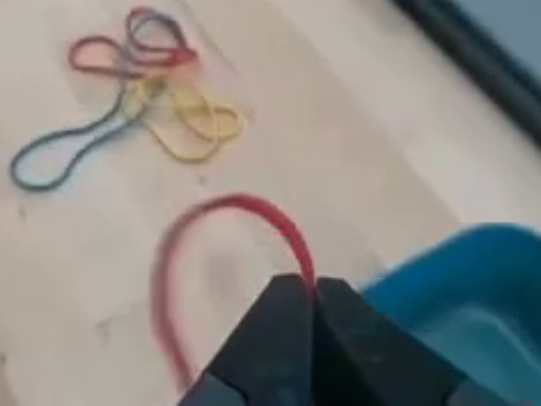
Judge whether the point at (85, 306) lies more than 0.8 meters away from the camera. nope
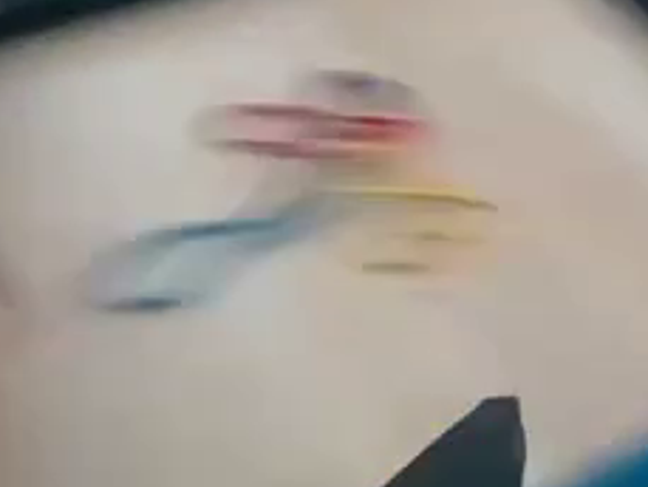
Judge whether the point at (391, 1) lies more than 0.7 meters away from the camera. nope
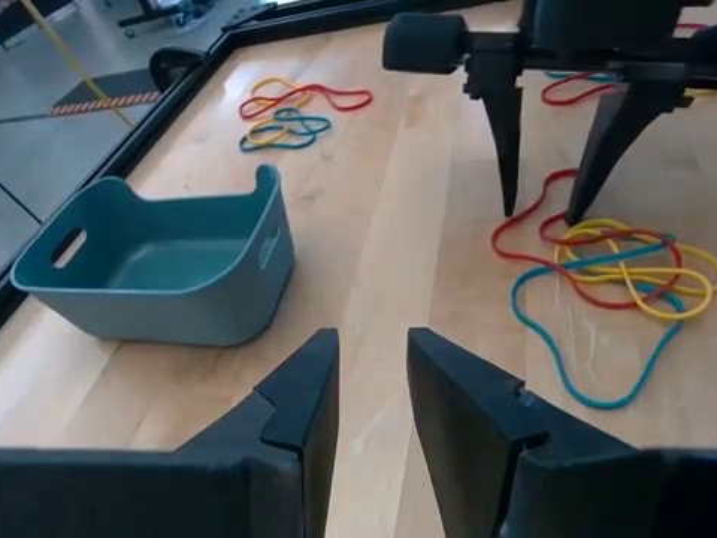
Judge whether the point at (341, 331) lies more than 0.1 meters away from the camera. yep
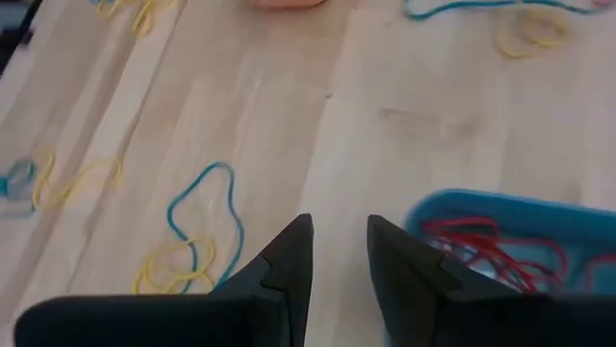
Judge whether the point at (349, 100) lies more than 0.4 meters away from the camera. nope
